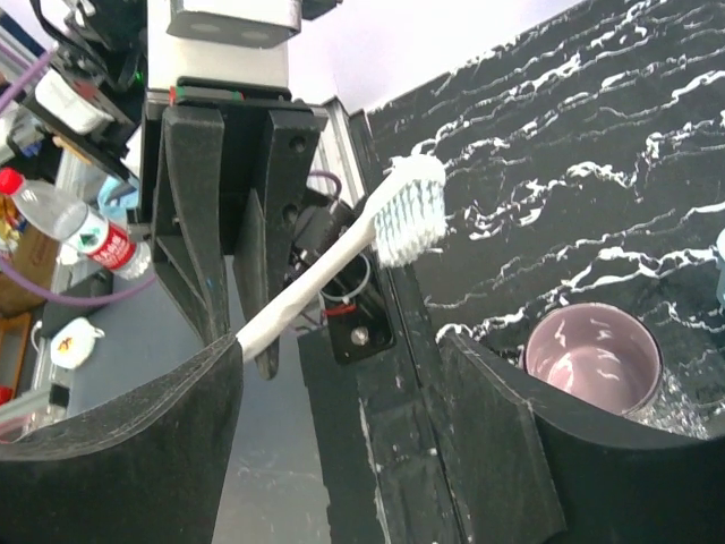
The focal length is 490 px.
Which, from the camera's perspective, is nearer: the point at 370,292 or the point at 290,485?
the point at 290,485

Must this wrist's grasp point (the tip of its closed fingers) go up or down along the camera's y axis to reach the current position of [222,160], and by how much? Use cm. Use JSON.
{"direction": "up", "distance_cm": 6.9}

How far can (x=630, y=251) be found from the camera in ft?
1.51

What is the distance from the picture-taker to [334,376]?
527 mm

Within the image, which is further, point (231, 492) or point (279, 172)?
point (231, 492)

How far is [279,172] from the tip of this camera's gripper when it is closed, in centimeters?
9.4

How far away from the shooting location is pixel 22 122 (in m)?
1.06

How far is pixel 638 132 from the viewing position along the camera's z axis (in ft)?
1.69

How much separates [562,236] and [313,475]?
0.34m

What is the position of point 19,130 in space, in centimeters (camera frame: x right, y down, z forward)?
(-76.6, -31.5, 107.1)

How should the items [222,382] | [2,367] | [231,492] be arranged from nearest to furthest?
1. [222,382]
2. [231,492]
3. [2,367]

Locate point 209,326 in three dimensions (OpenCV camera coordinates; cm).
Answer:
(-6.9, 2.5, 21.8)

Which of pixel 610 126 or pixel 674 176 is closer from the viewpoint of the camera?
pixel 674 176

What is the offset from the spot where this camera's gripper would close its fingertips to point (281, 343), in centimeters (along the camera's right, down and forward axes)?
(-8.4, 6.6, 42.8)

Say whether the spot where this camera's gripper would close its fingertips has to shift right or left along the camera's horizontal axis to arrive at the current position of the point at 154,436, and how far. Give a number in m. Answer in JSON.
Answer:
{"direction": "left", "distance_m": 0.022}

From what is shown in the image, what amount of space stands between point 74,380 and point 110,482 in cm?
75.7

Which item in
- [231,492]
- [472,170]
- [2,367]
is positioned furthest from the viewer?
[2,367]

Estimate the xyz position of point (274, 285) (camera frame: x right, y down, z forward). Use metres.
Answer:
(-0.041, 0.006, 0.227)

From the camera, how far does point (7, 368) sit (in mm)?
2039

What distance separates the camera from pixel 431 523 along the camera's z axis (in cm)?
42.3

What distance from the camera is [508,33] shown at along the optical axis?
0.67m

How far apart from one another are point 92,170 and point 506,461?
1.02 meters

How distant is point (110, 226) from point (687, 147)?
2.357 feet

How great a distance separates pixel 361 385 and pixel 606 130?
1.239ft

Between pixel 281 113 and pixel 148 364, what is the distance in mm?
543

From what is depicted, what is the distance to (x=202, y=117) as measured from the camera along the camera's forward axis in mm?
190

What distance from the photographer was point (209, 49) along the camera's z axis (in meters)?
0.19
